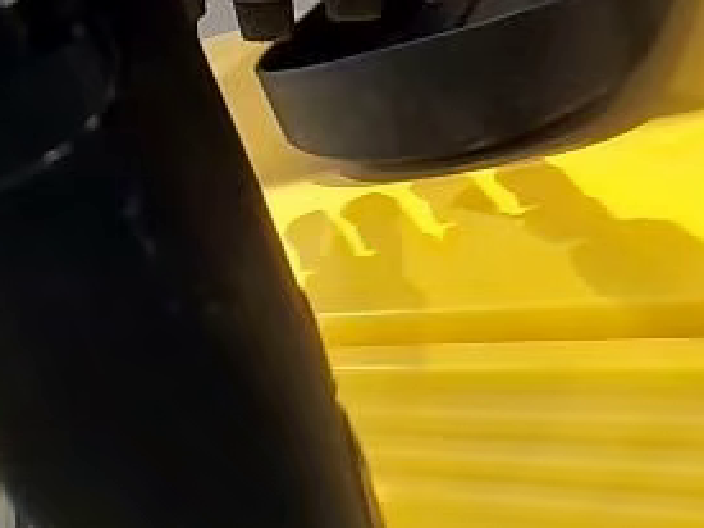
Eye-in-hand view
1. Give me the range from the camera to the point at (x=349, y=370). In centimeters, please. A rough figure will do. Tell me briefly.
In camera coordinates, the point at (x=349, y=370) has a depth of 17 cm.
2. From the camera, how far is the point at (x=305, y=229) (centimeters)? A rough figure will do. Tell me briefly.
The z-distance from the camera to the point at (x=305, y=229) is 22 cm.
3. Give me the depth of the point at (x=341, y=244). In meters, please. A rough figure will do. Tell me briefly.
In this image, the depth of the point at (x=341, y=244) is roughly 0.20 m.
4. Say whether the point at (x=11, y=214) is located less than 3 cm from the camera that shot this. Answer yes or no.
No
